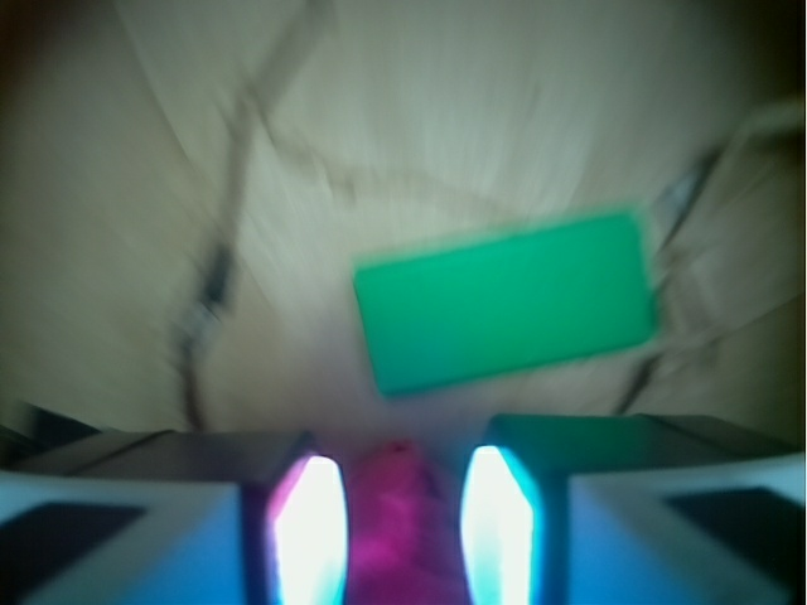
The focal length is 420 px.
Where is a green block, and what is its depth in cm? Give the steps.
Pixel: (534, 296)
Endpoints: (493, 238), (519, 368)
Span in pixels = √((519 − 493)² + (368 − 238)²) = 133 px
True span ≈ 2.9 cm
Distance from the camera = focal length × true span ÷ span in pixels = 420 × 2.9 ÷ 133 = 9.2 cm
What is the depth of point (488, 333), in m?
0.092
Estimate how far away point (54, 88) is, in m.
0.100
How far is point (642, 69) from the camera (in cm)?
9.5
